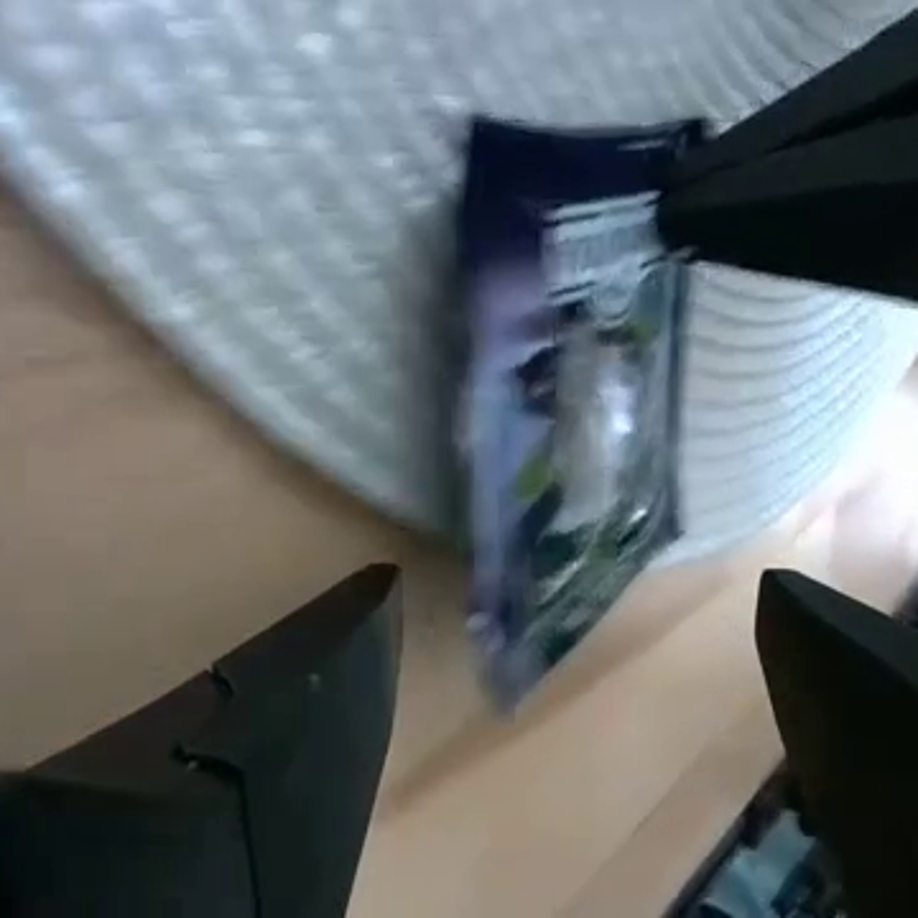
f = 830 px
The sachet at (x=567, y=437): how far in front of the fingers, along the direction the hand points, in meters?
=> ~0.021 meters
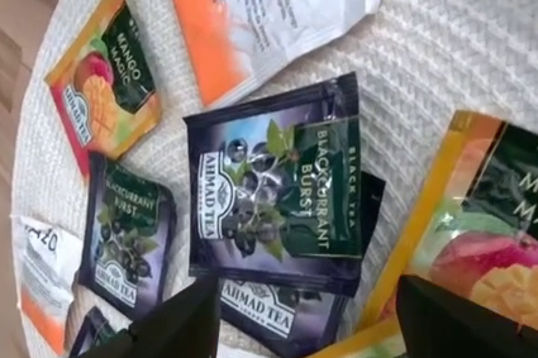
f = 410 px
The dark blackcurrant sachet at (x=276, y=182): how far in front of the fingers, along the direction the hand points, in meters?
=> ~0.044 meters
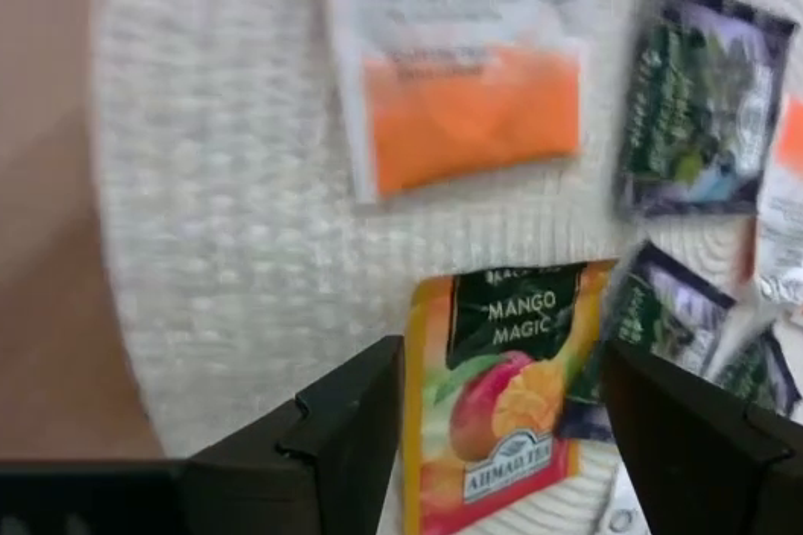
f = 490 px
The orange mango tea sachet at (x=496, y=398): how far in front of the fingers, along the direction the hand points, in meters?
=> ~0.021 meters
